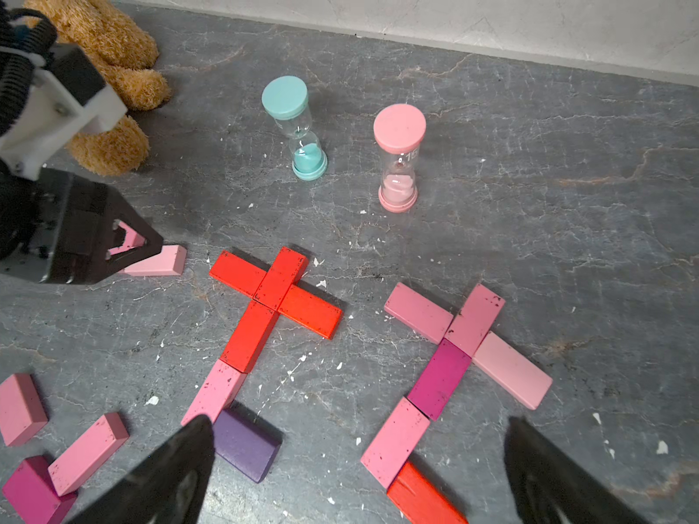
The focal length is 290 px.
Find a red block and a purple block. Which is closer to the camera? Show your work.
Red block: at (417, 499), depth ≈ 22.9 cm
Purple block: at (441, 377), depth ≈ 25.5 cm
Comparison: 22.9 < 25.5
Closer: red block
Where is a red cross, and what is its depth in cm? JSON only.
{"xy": [271, 288], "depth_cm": 29.8}
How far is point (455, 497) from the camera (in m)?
0.24
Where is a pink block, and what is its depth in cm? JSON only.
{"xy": [403, 430], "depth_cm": 24.5}
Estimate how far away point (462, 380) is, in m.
0.27
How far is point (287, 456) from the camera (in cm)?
25.9
